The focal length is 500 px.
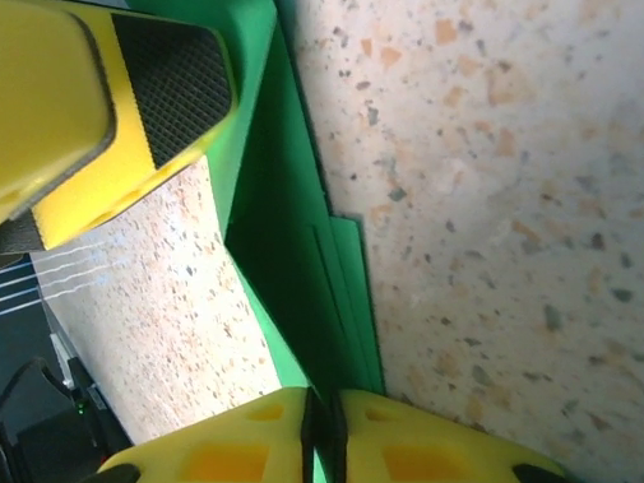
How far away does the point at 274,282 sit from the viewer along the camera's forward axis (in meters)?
0.100

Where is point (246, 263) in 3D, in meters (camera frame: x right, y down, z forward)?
(-0.016, 0.004, 0.104)

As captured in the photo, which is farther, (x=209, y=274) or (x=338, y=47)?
(x=209, y=274)

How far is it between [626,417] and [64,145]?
0.225 ft

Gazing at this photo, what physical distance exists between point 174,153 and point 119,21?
2.5 centimetres

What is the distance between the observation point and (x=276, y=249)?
97 millimetres

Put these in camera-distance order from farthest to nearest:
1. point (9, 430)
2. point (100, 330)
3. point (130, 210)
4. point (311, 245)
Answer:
point (9, 430), point (100, 330), point (130, 210), point (311, 245)

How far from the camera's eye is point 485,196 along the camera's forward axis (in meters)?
0.060

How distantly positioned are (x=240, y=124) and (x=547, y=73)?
2.26 inches

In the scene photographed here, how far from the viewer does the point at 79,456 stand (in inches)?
16.14

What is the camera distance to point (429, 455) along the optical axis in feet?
0.232

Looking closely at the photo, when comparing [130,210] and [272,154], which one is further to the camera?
[130,210]

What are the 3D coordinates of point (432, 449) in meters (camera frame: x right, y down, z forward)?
(0.015, 0.029, 0.070)

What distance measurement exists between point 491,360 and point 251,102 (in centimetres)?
5.7

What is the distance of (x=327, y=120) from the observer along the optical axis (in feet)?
0.261

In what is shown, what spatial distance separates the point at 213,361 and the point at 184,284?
0.026 meters

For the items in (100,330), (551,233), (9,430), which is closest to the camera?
(551,233)

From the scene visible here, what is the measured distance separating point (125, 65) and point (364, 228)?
0.173 feet

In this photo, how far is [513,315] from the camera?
62 millimetres

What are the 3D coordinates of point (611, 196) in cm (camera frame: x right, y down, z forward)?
(2.8, -0.4, 4.9)

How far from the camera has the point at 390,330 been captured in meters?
0.083

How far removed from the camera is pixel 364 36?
2.67 inches
